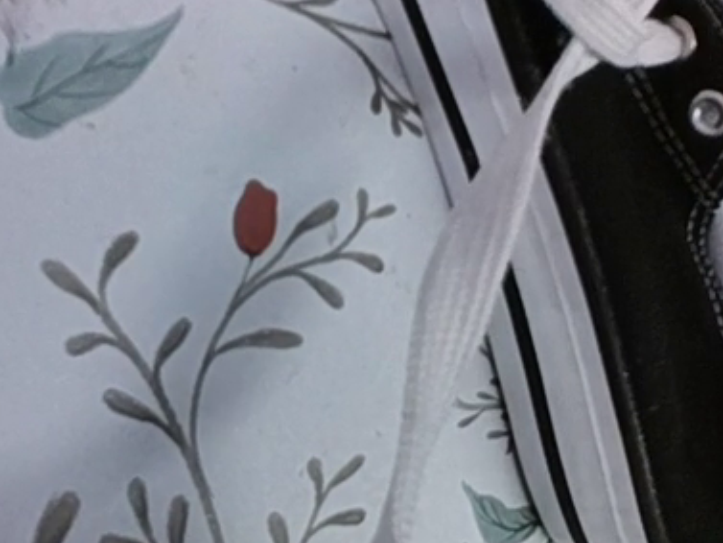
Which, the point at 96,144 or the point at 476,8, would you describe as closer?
the point at 96,144

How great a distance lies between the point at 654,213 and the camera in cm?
10.4

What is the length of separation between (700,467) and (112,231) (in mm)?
109

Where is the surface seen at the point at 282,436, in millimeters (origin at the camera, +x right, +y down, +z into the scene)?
(-11, 24, 93)

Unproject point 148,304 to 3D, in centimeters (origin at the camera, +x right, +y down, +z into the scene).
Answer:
(-2.8, 0.4, 8.2)

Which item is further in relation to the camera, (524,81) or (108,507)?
(524,81)

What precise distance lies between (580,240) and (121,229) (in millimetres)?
73

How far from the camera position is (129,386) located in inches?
3.08

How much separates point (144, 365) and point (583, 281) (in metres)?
0.072

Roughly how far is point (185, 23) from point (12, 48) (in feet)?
0.088

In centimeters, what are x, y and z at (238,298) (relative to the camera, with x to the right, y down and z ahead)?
(-1.7, 0.4, 9.1)

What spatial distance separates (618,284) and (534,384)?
2.5cm

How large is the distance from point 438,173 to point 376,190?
1.7 cm

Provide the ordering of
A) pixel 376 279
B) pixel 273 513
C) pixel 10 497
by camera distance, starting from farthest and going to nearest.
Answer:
1. pixel 376 279
2. pixel 273 513
3. pixel 10 497

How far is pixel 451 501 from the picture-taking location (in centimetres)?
11.4

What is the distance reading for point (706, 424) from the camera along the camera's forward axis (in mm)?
108

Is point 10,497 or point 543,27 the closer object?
point 10,497

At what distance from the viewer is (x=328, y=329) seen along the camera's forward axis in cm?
10.1

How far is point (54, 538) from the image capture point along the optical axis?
2.68 inches

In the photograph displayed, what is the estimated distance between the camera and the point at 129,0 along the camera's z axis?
0.279 feet

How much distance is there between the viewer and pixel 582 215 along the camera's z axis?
10.6 cm

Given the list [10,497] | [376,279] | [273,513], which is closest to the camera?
[10,497]

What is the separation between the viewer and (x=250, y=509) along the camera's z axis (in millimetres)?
87
